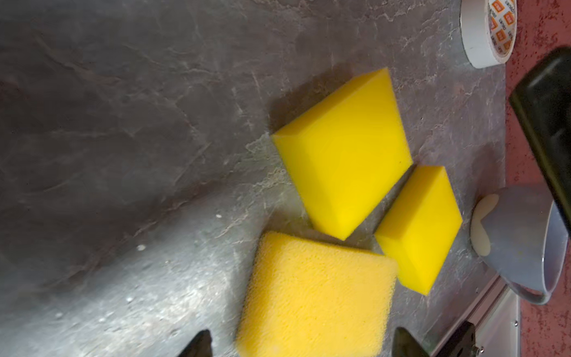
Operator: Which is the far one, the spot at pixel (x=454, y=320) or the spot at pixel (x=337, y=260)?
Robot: spot at pixel (x=454, y=320)
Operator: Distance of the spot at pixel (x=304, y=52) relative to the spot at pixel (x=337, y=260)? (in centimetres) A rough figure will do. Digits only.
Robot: 13
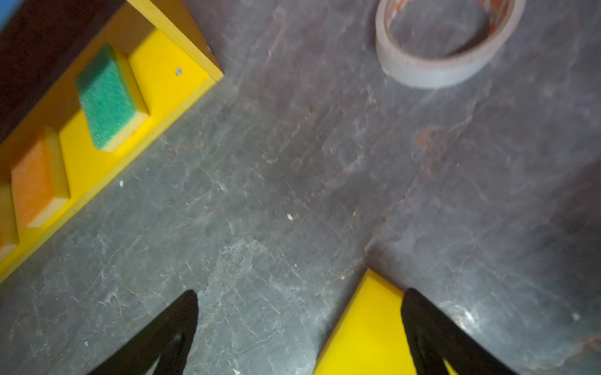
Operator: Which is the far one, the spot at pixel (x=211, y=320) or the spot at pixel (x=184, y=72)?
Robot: spot at pixel (x=184, y=72)
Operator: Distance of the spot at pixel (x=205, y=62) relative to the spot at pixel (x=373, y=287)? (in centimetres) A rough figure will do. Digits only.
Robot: 24
